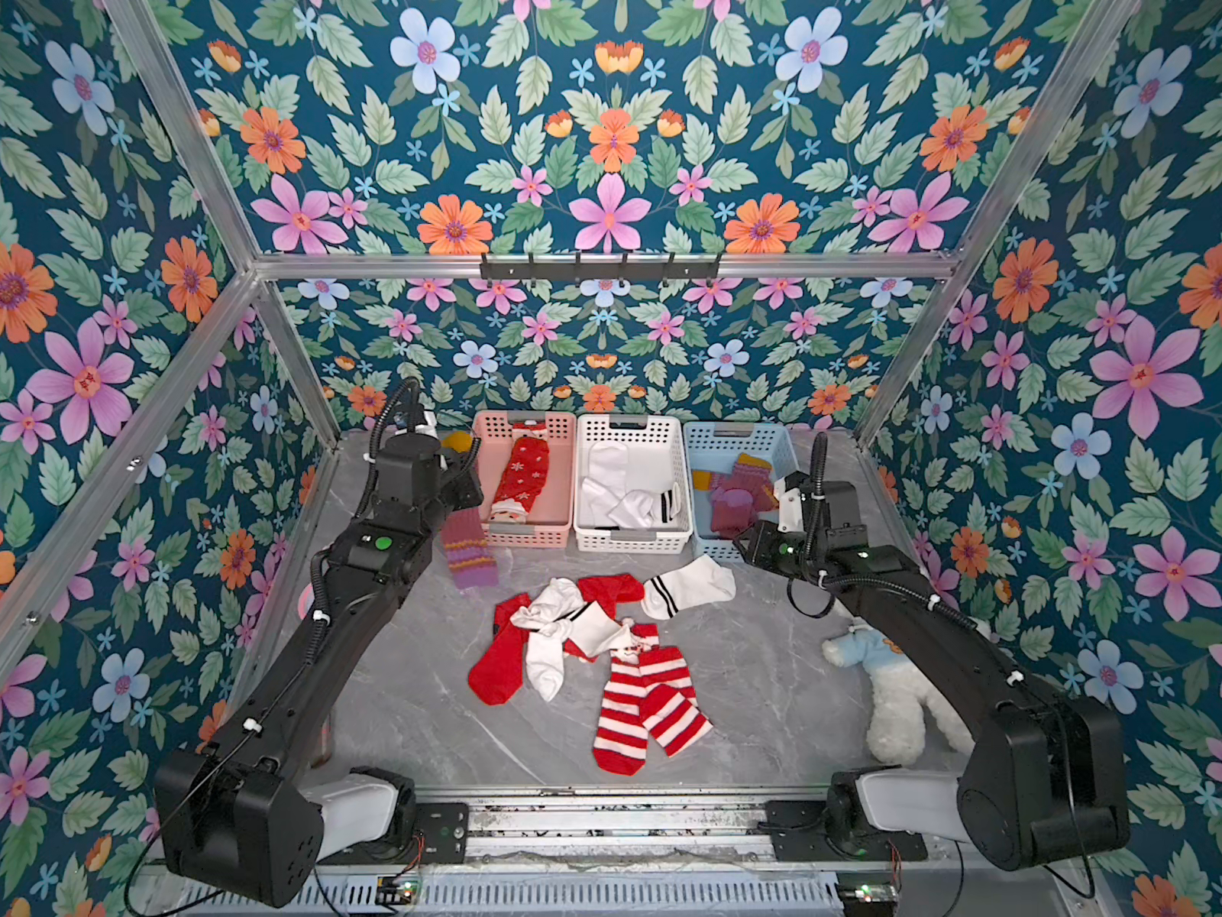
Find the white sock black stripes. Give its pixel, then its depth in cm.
(670, 500), 107.7 cm
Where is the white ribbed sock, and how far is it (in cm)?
(559, 616), 92.1 cm
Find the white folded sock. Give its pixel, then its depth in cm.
(703, 581), 99.1 cm
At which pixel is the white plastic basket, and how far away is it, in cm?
(630, 495), 110.3 cm
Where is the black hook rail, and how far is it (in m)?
(622, 270), 0.932 m
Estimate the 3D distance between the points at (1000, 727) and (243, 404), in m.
1.092
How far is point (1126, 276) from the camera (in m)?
0.686
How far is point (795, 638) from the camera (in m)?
0.931
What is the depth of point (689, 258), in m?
0.951
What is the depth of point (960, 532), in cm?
98.2
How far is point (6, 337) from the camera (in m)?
0.563
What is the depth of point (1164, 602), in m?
0.650
